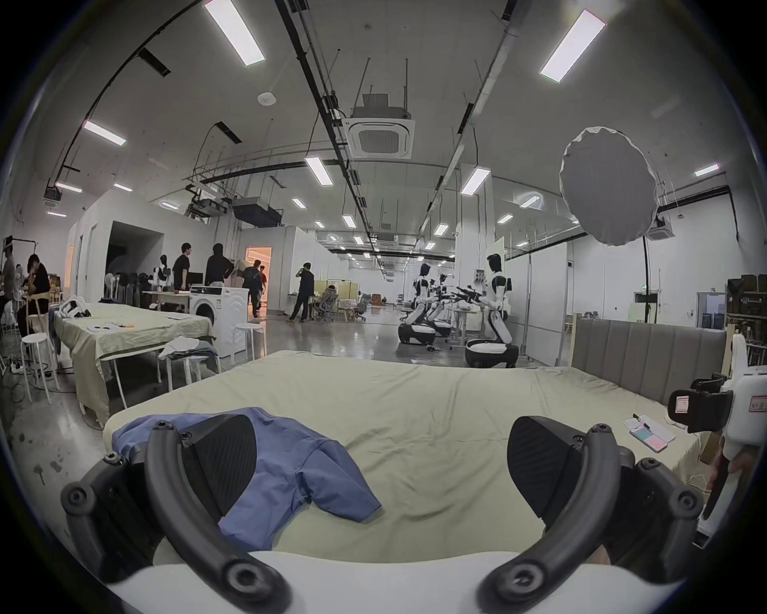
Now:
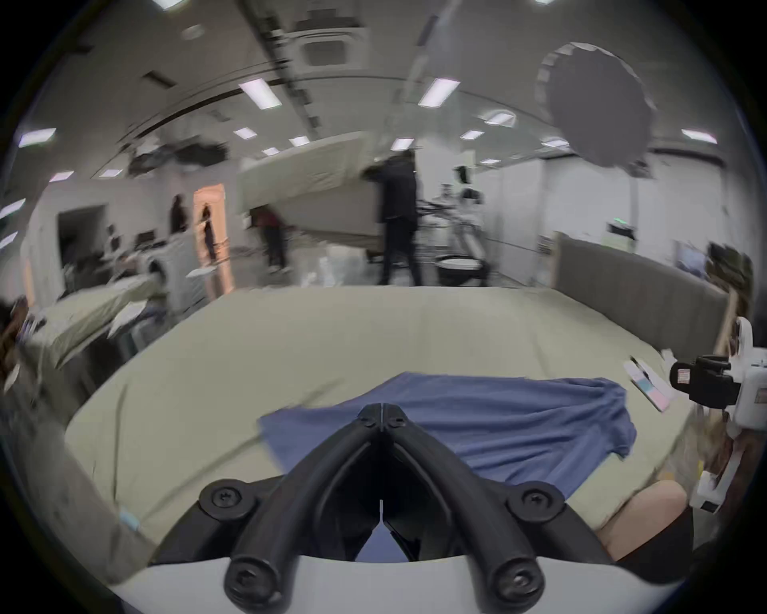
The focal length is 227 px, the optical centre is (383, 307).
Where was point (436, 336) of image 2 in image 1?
[460, 404]
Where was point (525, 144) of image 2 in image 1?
[553, 226]
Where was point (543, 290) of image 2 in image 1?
[563, 369]
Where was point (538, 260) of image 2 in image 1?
[563, 341]
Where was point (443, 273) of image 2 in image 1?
[472, 356]
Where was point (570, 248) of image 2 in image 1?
[586, 326]
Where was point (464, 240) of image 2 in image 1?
[494, 325]
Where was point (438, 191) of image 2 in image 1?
[473, 277]
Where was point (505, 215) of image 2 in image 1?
[532, 299]
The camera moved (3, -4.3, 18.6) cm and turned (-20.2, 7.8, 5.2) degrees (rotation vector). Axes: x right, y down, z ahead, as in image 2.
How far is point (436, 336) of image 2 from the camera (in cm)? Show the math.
In image 1: (460, 404)
Lens distortion: too large to triangulate
Depth by eye ≈ 66.9 cm
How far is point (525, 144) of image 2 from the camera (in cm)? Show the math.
In image 1: (553, 226)
Lens distortion: too large to triangulate
Depth by eye ≈ 611.2 cm
